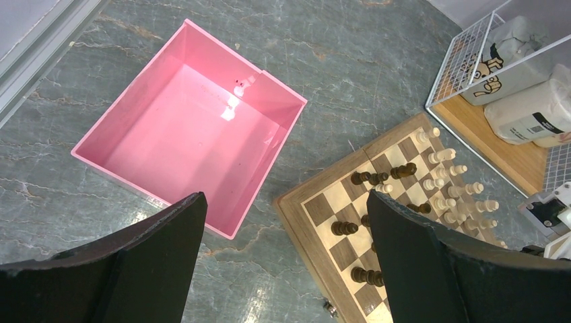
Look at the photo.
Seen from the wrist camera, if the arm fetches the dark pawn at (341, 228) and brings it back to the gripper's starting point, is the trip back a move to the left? Yes
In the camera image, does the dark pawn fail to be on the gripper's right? No
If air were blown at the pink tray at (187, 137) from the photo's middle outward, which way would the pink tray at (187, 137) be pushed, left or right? Left
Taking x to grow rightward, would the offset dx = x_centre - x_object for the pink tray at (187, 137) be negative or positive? Positive
